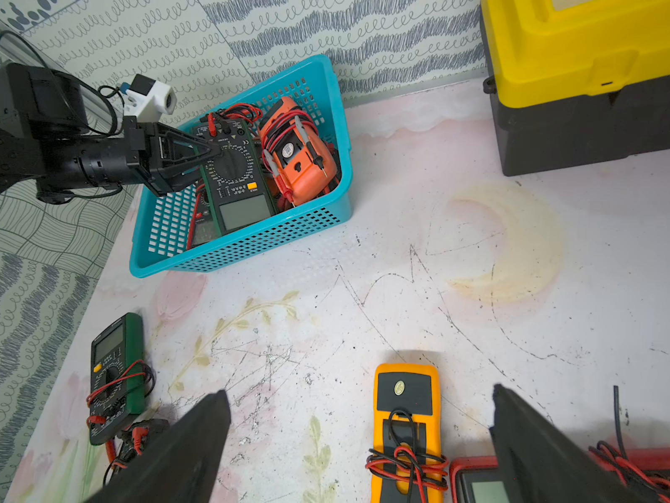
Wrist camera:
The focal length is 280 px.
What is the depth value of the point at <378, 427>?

~28.4cm.

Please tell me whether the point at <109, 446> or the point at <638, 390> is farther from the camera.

The point at <109, 446>.

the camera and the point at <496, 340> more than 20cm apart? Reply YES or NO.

YES.

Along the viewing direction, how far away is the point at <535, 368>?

~27.4cm.

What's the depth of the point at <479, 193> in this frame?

~36.1cm.

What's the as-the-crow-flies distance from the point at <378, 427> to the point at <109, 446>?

~43.2cm.

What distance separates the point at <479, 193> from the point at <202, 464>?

~38.2cm.

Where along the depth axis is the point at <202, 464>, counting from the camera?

~9.0cm.

